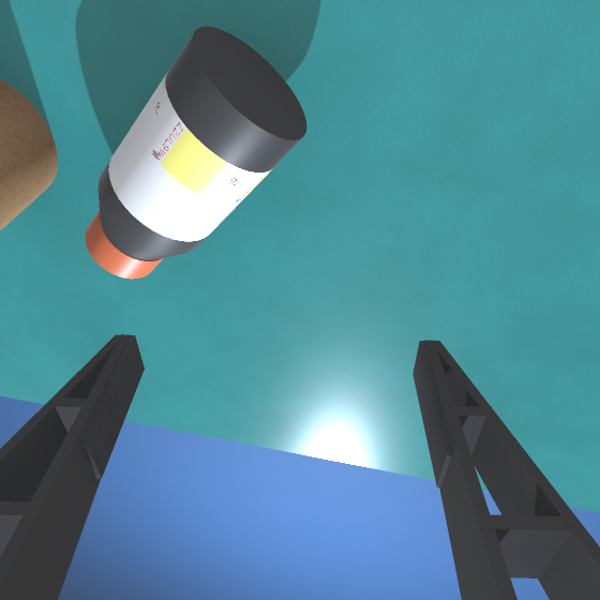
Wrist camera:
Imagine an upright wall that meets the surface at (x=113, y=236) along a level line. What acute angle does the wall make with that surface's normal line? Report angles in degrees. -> 28 degrees
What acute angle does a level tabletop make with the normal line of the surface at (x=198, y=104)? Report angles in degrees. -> 71 degrees
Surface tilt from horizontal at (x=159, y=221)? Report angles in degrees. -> 13 degrees
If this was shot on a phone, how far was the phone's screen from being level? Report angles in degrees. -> 41 degrees
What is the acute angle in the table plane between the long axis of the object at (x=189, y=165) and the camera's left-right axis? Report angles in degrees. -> 48 degrees
